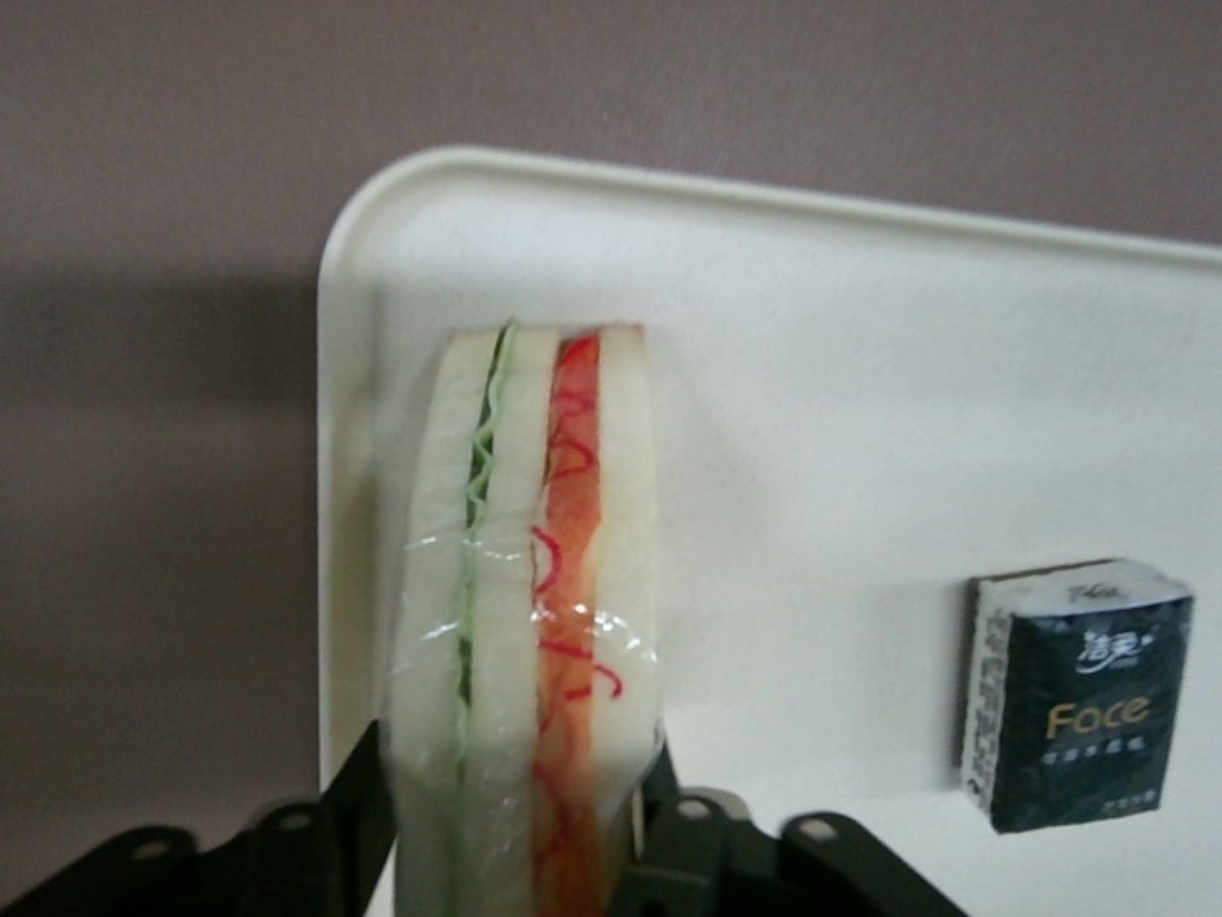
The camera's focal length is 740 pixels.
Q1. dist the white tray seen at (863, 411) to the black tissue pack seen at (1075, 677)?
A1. approx. 3.4 inches

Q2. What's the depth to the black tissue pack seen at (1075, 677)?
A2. approx. 7.5 inches

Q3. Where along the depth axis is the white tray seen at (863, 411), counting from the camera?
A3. approx. 7.9 inches

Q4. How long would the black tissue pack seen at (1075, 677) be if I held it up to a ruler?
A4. approx. 2.8 inches

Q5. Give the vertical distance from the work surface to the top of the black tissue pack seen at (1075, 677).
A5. approx. 1.6 inches

